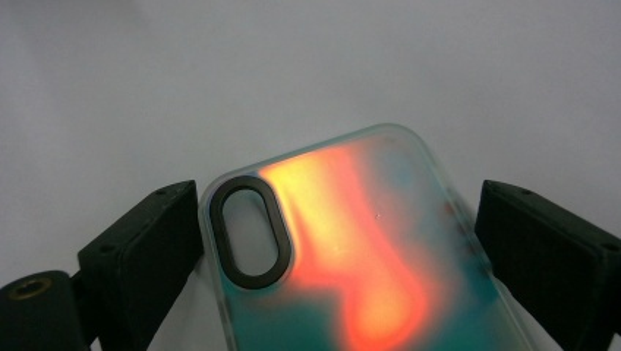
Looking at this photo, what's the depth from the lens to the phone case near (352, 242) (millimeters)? 100
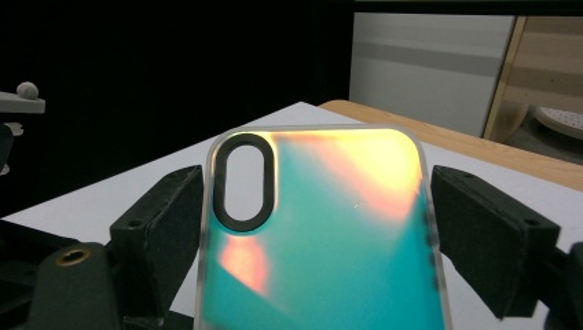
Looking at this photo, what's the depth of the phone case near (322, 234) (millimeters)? 89
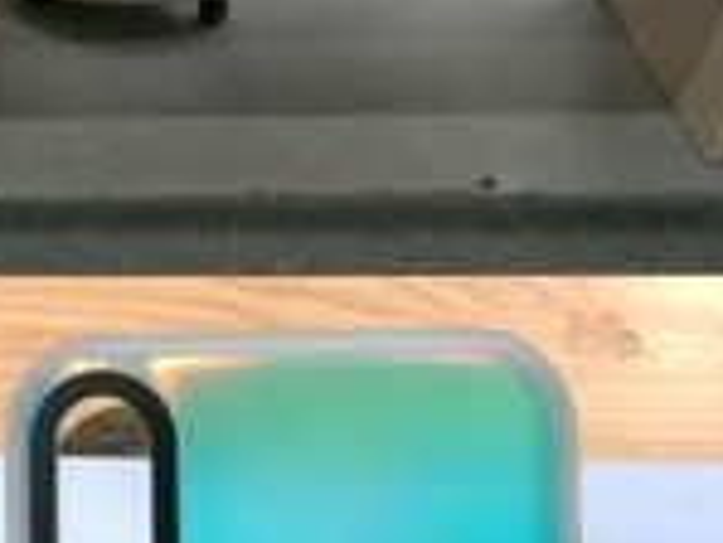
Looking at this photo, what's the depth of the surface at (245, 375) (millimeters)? 138
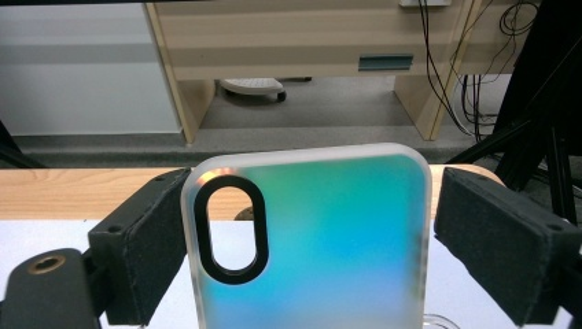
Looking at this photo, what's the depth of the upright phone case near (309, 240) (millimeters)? 83
